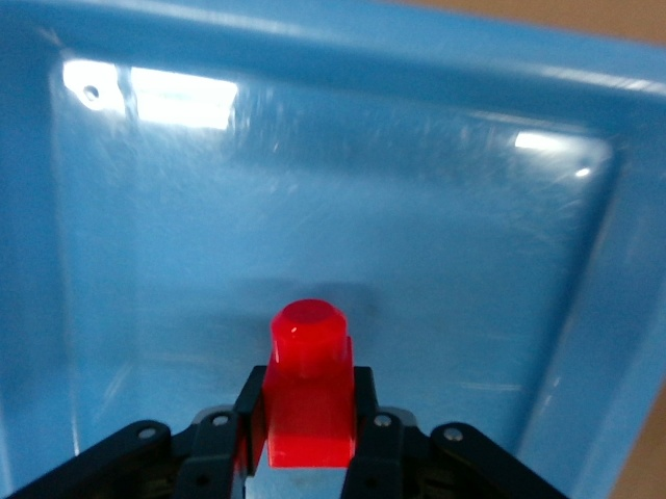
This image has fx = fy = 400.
Prompt: What's the range from the camera to point column 29, row 103? Roughly is fine.
Response: About 13cm.

Prompt: Is the gap between the camera and point column 638, row 83 smaller than 20cm? (Y/N)
Response: Y

Prompt: Depth of point column 208, row 291 from the viewer? Roughly is fine.
Response: 17cm.

Prompt: I need to know if point column 199, row 280 is closer than 7cm to the camera. (Y/N)
Response: N

Prompt: Guess how far point column 450, row 235 is from the lens. Roughly is fine.
Response: It's 16cm away.

